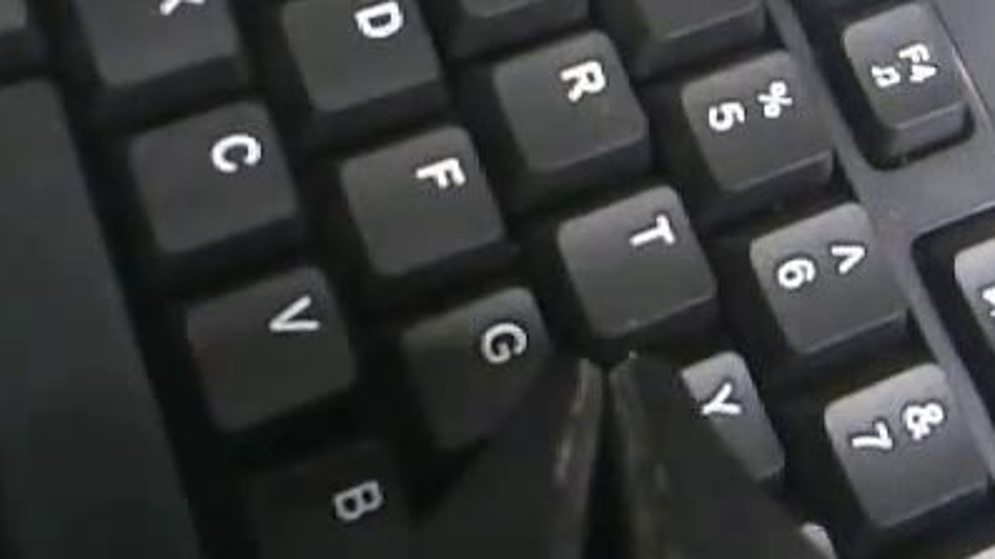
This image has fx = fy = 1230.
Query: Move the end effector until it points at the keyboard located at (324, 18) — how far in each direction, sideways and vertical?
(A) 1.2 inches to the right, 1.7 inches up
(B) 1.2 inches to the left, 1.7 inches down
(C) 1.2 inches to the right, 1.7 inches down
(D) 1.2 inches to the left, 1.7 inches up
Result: D
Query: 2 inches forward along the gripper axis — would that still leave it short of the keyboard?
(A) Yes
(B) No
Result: B
